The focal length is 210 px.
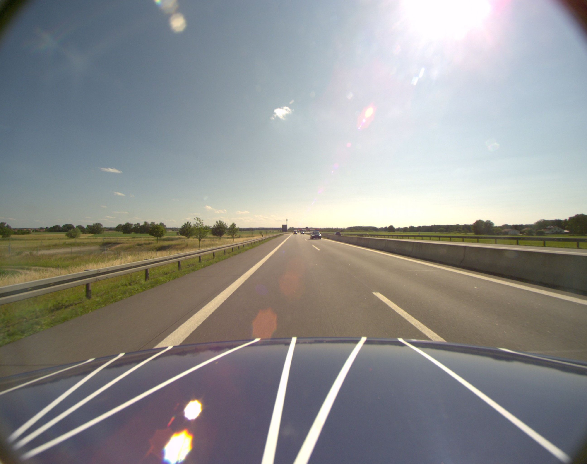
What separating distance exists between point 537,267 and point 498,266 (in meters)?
1.06

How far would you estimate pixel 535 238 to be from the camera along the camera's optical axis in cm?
1709

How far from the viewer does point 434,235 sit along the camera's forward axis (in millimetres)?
29502

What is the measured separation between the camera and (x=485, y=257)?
7.03 m

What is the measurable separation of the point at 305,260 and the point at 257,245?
13367 millimetres

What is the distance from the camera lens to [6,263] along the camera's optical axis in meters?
27.8

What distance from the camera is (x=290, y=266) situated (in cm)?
979

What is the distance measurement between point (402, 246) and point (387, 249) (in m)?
1.80

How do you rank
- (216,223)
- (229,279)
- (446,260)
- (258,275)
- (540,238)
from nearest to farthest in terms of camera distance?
(229,279) → (258,275) → (446,260) → (540,238) → (216,223)

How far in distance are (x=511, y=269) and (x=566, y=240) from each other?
52.9 feet

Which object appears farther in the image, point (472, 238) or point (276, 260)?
point (472, 238)

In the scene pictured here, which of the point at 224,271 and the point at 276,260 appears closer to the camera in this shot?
the point at 224,271

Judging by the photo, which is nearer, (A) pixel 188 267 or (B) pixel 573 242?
(A) pixel 188 267

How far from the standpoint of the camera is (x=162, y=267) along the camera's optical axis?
7.43 metres

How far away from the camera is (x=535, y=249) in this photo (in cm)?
1561

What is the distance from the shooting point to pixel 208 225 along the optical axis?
31899 mm

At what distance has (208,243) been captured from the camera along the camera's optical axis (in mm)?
43357

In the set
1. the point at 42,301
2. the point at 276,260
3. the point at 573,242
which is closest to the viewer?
the point at 42,301

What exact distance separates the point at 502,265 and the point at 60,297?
1150cm

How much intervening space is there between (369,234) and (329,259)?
4686 centimetres

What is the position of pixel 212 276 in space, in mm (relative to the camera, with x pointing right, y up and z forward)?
(-3254, -1668, 8213)

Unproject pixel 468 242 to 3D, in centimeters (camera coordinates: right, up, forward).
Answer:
(2014, -95, 2388)

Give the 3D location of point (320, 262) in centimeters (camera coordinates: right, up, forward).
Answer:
(137, -149, 1105)
